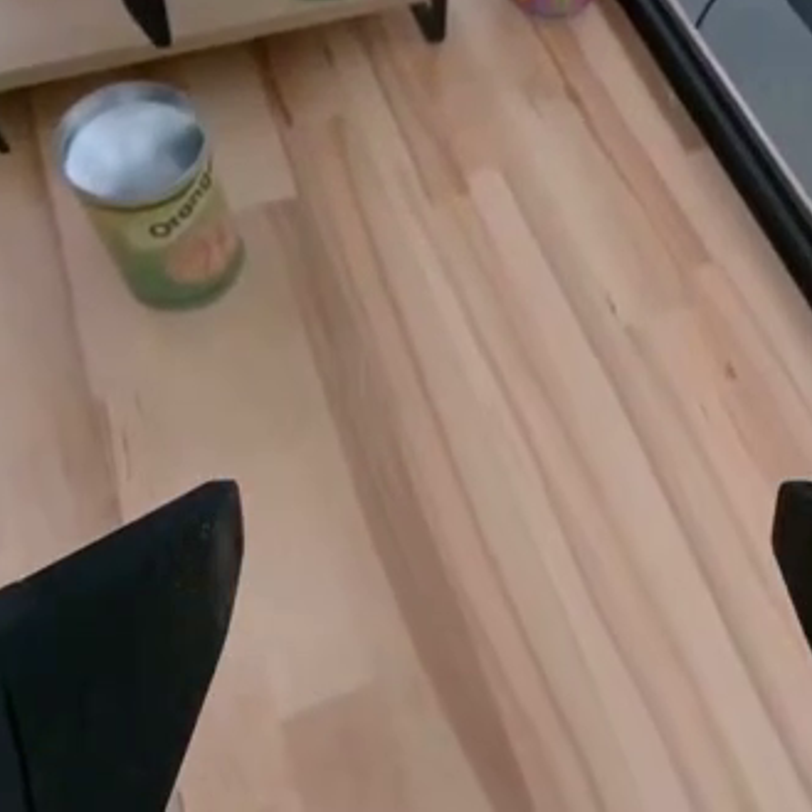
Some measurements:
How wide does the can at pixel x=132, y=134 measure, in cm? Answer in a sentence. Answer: The estimated width of the can at pixel x=132, y=134 is 6.0 centimetres.
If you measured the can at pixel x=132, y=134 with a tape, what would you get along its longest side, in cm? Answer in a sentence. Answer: The object referred to as the can at pixel x=132, y=134 is roughly 11.5 centimetres long.
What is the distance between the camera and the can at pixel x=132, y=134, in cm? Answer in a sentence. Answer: The can at pixel x=132, y=134 sits 36.1 centimetres from the camera.
